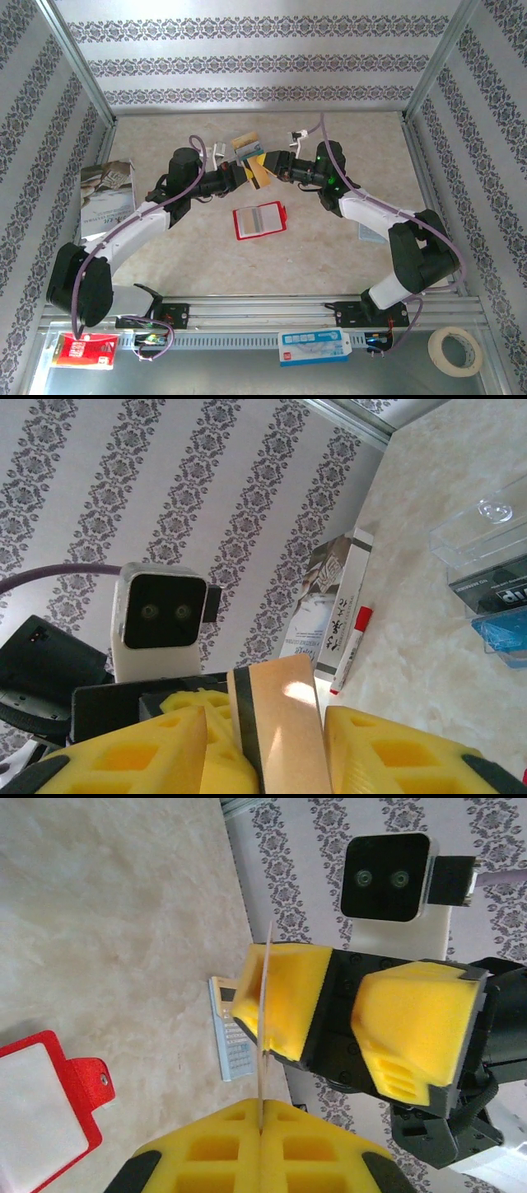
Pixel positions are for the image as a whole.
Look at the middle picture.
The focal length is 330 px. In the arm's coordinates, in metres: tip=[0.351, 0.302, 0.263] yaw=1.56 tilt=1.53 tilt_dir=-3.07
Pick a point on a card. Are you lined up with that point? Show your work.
Card: at (284, 728)
Spot straight below the gripper: (274, 725)
Offset right in the picture ≈ 0.002 m
Offset up in the picture ≈ -0.002 m
Picture right, in the arm's axes = (cos(yaw), sin(yaw)) = (cos(1.56), sin(1.56)) = (0.011, 1.000)
Picture up, in the arm's axes = (-sin(yaw), cos(yaw)) = (-1.000, 0.011)
Move = offset right × picture right + offset up × picture up = 0.002 × (0.011, 1.000) + (-0.002) × (-1.000, 0.011) = (0.002, 0.002) m
Goal = tip + move = (0.351, 0.302) + (0.002, 0.002) = (0.353, 0.304) m
Distance to move = √(0.002² + 0.002²) = 0.003 m
Lined up (within 0.02 m)? 0.003 < 0.02, so yes
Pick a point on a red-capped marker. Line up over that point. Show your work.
Red-capped marker: at (350, 651)
Spot straight below the gripper: (274, 725)
Offset right in the picture ≈ -0.164 m (as if seen from straight overhead; perspective puts the point's pixel right of the landing spot)
Offset up in the picture ≈ 0.324 m
Picture right, in the arm's axes = (cos(yaw), sin(yaw)) = (cos(1.56), sin(1.56)) = (0.011, 1.000)
Picture up, in the arm's axes = (-sin(yaw), cos(yaw)) = (-1.000, 0.011)
Move = offset right × picture right + offset up × picture up = -0.164 × (0.011, 1.000) + 0.324 × (-1.000, 0.011) = (-0.326, -0.160) m
Goal = tip + move = (0.351, 0.302) + (-0.326, -0.160) = (0.025, 0.142) m
Distance to move = √((-0.326)² + (-0.160)²) = 0.363 m
Lined up to begin with (within 0.02 m)? 0.363 ≥ 0.02, so no
